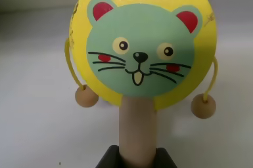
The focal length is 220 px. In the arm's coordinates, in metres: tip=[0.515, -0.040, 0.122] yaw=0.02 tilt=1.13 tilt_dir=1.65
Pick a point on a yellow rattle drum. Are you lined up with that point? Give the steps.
Yellow rattle drum: pixel (141, 47)
Going straight down, the gripper lands at: (139, 150)
Gap right in the image ≈ 0.005 m
Gap up in the image ≈ 0.020 m
Image right, in the arm's axes = (cos(yaw), sin(yaw)) = (cos(0.02), sin(0.02)) = (1.000, 0.020)
Image up, in the arm's axes = (-sin(yaw), cos(yaw)) = (-0.020, 1.000)
Move = gap right · image right + gap up · image up = 0.005 · (1.000, 0.020) + 0.020 · (-0.020, 1.000) = (0.005, 0.020) m
Goal = tip + move = (0.515, -0.040) + (0.005, 0.020) = (0.520, -0.020) m
Distance to move = √(0.005² + 0.020²) = 0.021 m
Lined up (within 0.02 m)? 0.021 ≥ 0.02, so no
